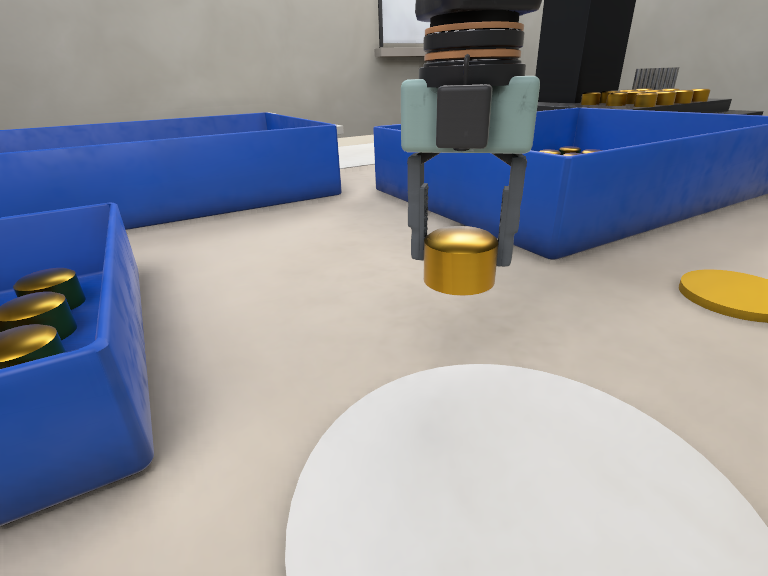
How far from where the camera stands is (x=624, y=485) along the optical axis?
24.5 cm

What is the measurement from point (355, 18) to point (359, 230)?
247.6 cm

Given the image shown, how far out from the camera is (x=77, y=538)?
0.243 metres

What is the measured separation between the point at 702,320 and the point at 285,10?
2724mm

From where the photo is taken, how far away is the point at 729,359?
372 millimetres

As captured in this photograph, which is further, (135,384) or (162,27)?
(162,27)

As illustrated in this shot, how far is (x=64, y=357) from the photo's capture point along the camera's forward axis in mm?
231

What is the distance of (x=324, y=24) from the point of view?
2.542m

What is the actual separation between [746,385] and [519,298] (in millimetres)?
211

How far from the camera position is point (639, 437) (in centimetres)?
27.6

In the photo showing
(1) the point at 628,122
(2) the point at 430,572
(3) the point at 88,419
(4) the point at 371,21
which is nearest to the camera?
(2) the point at 430,572

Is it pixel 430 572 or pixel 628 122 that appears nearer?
pixel 430 572

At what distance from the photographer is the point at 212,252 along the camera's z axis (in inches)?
25.62

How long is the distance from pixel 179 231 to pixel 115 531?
0.598 m

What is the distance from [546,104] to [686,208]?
3.198 ft

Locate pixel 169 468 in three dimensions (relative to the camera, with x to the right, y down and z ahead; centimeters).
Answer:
(-14.7, 12.4, 28.6)

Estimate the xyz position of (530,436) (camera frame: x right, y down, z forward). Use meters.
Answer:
(0.098, 0.100, 0.280)

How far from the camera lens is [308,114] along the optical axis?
2.696m

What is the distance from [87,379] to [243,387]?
13.4 centimetres

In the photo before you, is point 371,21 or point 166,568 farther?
point 371,21

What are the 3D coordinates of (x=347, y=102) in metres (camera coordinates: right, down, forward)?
(-0.244, -1.240, 2.790)

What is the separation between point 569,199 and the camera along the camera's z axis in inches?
21.34

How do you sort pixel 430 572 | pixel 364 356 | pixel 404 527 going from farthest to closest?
pixel 364 356
pixel 404 527
pixel 430 572
